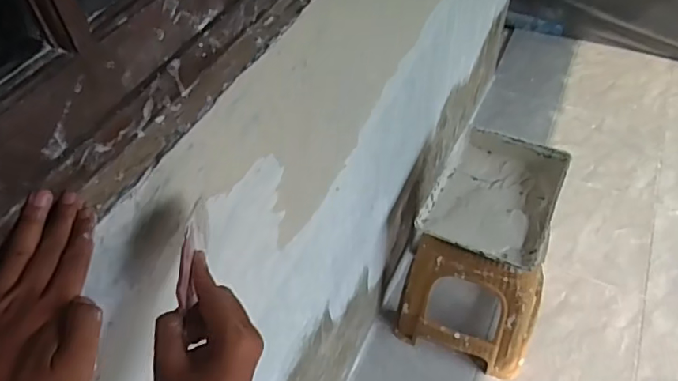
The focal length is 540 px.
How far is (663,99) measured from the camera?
2014 millimetres

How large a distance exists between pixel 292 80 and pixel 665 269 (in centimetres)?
150.2

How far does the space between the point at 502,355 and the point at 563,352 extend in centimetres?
19.7

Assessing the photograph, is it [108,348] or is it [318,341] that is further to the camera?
[318,341]

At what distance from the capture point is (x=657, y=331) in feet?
4.927

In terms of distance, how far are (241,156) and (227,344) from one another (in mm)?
226

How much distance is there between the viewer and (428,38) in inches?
43.49

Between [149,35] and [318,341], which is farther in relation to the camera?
[318,341]

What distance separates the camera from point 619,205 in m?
1.775

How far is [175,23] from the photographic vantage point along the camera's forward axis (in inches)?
17.84

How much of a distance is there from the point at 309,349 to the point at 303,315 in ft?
0.468

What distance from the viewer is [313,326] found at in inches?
39.81

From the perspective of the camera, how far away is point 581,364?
4.742 ft

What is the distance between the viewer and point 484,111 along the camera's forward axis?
2.063 metres

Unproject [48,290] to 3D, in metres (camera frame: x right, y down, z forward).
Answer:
(-0.186, 0.064, 0.349)

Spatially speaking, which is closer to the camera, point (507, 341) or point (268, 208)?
point (268, 208)

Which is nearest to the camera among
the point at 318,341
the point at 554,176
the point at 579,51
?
the point at 318,341

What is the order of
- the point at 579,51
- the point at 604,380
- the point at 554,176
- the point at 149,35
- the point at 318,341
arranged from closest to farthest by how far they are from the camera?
1. the point at 149,35
2. the point at 318,341
3. the point at 554,176
4. the point at 604,380
5. the point at 579,51

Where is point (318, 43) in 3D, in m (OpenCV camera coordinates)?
(-0.024, -0.172, 0.625)

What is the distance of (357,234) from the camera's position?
111.0 centimetres

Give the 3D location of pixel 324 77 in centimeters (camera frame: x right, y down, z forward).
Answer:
(-1.9, -14.5, 68.3)

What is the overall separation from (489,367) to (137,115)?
1.274 meters

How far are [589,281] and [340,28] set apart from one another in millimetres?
1290
